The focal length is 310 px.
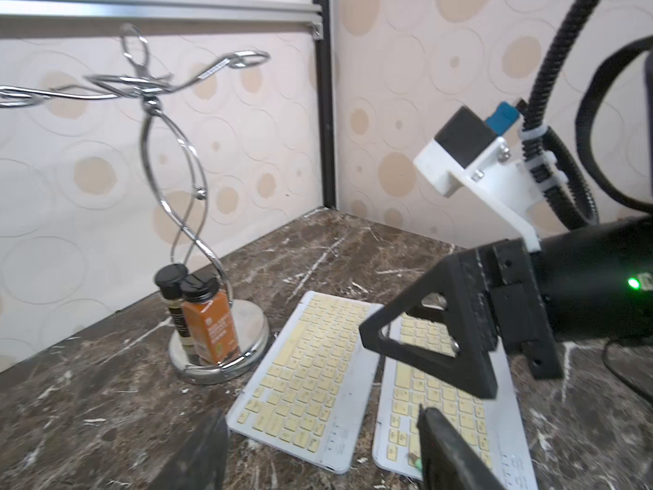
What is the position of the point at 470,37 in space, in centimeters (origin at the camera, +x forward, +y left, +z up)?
(57.3, -26.2, 35.4)

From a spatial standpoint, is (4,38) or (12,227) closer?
(4,38)

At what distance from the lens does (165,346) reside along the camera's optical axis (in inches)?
18.06

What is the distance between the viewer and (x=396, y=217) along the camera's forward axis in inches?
32.27

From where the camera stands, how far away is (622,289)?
0.146 meters

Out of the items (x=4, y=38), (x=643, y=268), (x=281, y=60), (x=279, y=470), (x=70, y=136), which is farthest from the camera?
(x=281, y=60)

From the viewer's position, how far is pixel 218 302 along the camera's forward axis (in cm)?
37.0

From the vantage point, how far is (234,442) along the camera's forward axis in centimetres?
33.2

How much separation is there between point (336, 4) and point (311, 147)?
0.992 ft

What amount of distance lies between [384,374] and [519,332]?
0.881ft

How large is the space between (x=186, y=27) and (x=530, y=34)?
58.2 centimetres

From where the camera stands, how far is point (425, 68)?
643mm

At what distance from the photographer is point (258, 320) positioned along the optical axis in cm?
46.4

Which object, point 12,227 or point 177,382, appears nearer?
point 177,382

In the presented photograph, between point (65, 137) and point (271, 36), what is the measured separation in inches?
17.29

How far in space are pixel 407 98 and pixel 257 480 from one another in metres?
0.695

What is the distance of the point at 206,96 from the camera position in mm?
604

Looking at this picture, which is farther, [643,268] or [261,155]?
[261,155]

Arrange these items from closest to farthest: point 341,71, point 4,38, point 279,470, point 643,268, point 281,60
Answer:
point 643,268 < point 279,470 < point 4,38 < point 281,60 < point 341,71

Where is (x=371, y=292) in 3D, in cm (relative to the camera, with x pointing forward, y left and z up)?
(53.6, -7.8, -7.8)

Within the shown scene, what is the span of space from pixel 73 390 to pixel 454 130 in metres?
0.526

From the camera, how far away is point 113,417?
0.365 m

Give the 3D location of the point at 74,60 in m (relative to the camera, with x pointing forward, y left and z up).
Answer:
(0.443, 0.365, 0.250)
